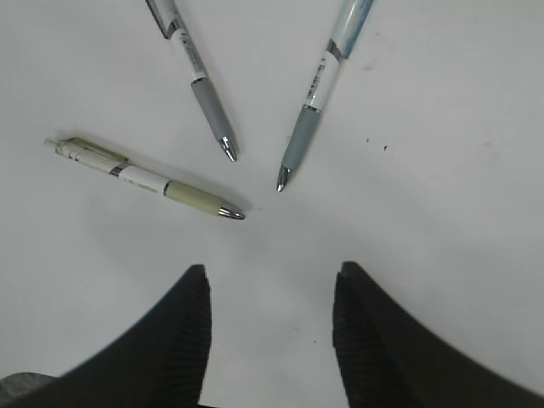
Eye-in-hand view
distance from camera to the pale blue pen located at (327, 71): 10 inches.
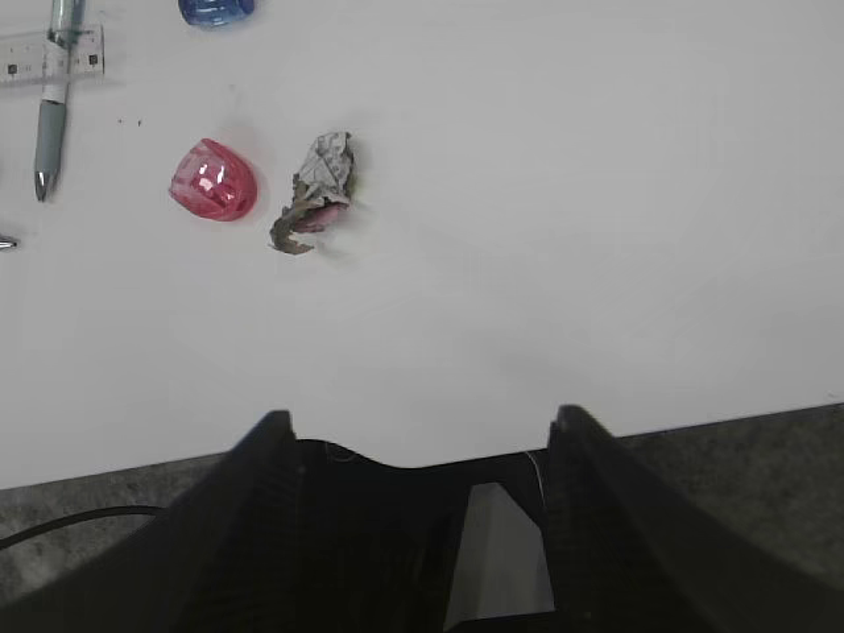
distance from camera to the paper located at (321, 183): 13 inches.
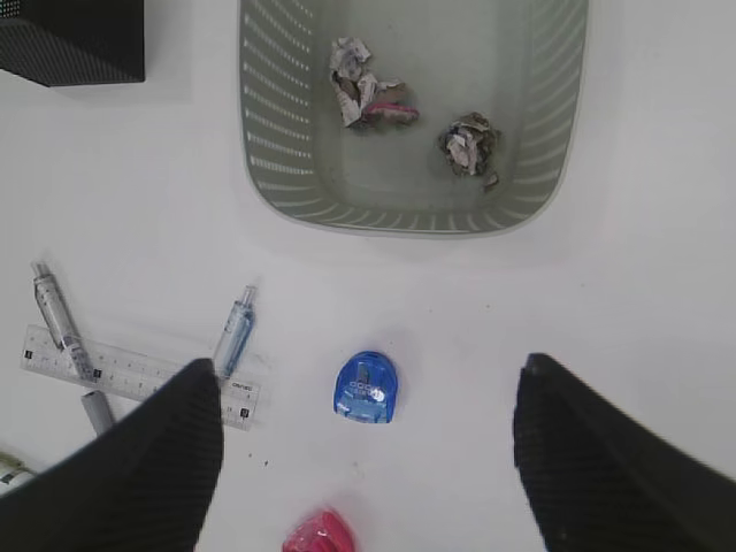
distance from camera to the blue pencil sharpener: 13 inches.
